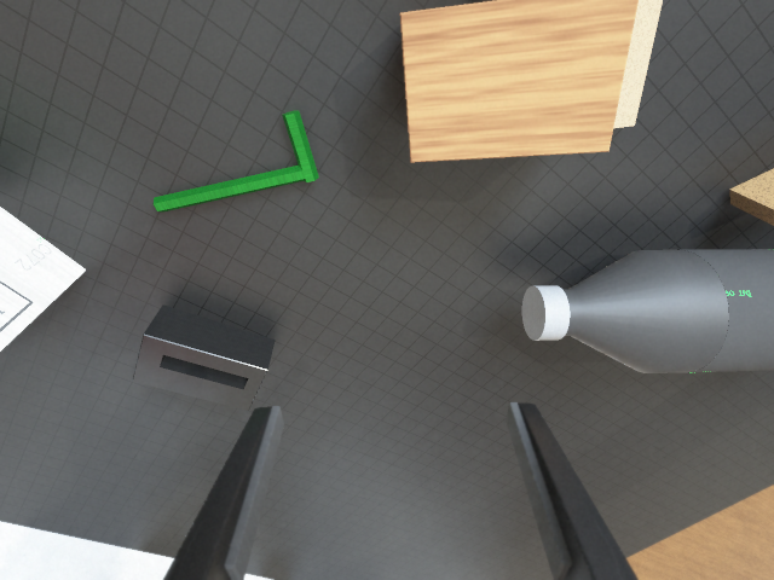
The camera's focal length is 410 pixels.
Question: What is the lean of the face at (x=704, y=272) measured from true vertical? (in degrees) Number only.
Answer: 19

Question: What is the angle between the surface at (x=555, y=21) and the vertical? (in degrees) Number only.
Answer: 76

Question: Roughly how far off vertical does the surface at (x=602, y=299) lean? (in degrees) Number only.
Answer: 26

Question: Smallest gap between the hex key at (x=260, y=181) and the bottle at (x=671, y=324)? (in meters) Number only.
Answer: 0.13

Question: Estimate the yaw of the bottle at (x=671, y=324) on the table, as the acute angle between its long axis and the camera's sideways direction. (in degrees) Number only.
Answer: 2

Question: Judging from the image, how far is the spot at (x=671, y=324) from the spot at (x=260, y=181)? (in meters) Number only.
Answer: 0.21

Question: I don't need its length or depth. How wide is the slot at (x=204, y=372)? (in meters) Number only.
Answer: 0.01

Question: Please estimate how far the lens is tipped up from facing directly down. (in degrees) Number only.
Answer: 34

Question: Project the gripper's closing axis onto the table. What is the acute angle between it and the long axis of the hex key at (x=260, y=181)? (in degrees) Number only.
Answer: 10

